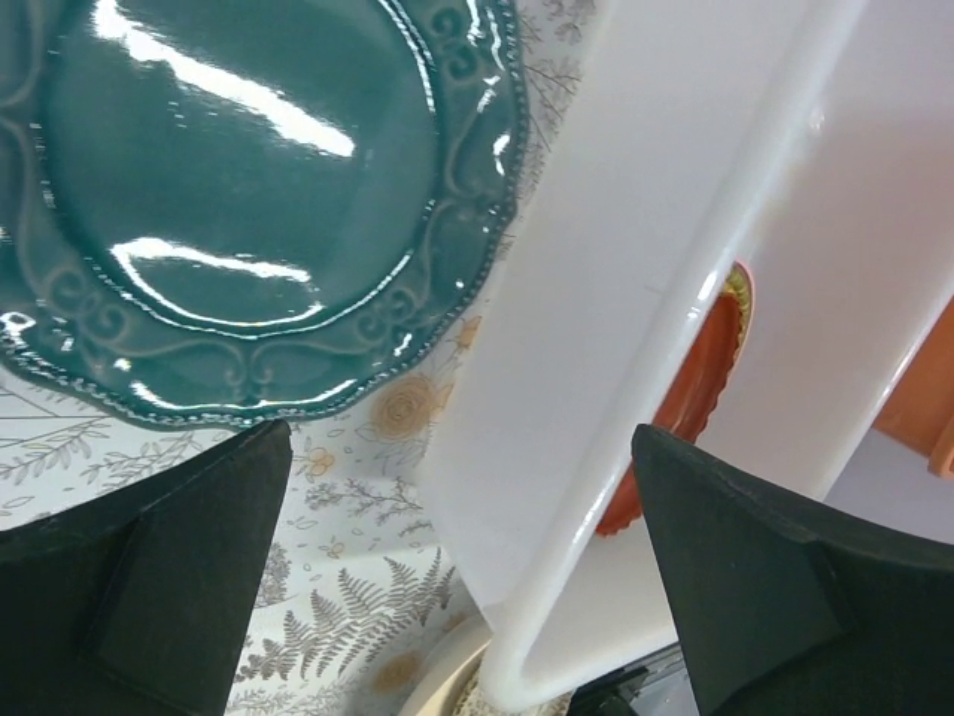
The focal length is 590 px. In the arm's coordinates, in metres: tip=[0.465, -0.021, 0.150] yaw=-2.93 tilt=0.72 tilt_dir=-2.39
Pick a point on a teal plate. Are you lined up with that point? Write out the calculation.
Teal plate: pixel (257, 194)
Spot straight below the gripper: (288, 291)
Offset right in the image ≈ -0.006 m
Offset up in the image ≈ 0.039 m
Image right, in the arm's axes = (cos(yaw), sin(yaw)) = (cos(-2.93), sin(-2.93)) = (-0.978, -0.210)
Image up, in the arm's axes = (-sin(yaw), cos(yaw)) = (0.210, -0.978)
Move = offset right × image right + offset up × image up = -0.006 × (-0.978, -0.210) + 0.039 × (0.210, -0.978) = (0.014, -0.037) m
New position = tip + move = (0.465, -0.021) + (0.014, -0.037) = (0.479, -0.058) m
Length of the move = √(0.014² + (-0.037)²) = 0.040 m
Lined up (within 0.02 m)? 0.040 ≥ 0.02, so no
